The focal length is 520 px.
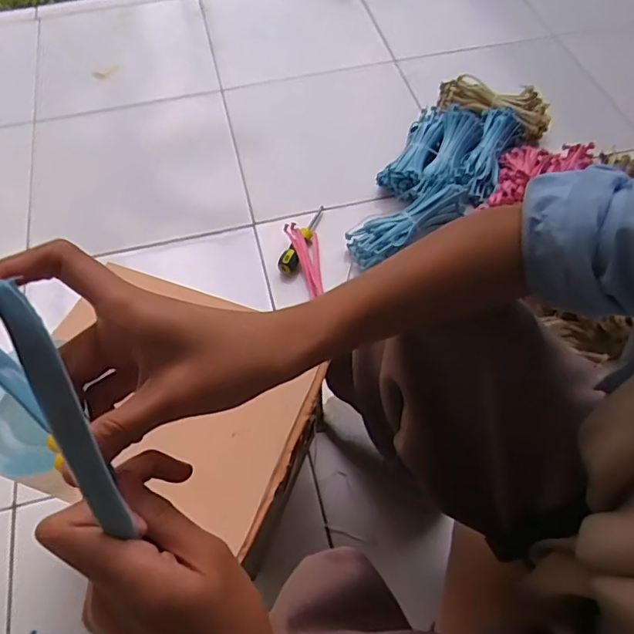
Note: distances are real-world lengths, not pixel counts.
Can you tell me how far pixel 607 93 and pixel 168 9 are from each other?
44.39 inches

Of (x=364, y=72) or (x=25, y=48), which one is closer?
(x=364, y=72)

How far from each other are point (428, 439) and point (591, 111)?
134.4cm

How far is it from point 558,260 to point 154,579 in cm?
26.9

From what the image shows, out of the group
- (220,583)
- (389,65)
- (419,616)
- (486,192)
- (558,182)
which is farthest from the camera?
(389,65)

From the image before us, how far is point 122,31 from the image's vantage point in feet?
4.199

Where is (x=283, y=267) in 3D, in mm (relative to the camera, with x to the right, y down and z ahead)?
(-54, -80, 839)

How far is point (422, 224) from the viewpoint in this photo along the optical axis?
84.1 centimetres

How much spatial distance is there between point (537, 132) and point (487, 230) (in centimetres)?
77.4

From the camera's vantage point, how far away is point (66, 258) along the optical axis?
217 millimetres

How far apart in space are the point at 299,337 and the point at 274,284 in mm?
636

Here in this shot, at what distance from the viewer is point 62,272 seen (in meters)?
0.220

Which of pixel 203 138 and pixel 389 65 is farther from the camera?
pixel 203 138

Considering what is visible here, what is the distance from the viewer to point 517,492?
42.3 centimetres

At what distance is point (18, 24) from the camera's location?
1231 mm

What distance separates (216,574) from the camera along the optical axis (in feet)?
0.727

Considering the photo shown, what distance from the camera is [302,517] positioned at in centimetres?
67.3

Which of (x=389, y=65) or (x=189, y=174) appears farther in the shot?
(x=189, y=174)

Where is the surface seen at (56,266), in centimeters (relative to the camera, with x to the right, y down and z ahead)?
(-10.9, -2.1, 21.8)

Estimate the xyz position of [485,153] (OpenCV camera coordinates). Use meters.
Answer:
(0.296, -0.288, 0.912)

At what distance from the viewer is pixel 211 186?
58.50 inches

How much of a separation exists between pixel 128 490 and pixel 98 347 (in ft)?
0.209

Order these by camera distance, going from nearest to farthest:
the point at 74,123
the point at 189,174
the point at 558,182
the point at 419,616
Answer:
the point at 558,182
the point at 419,616
the point at 74,123
the point at 189,174
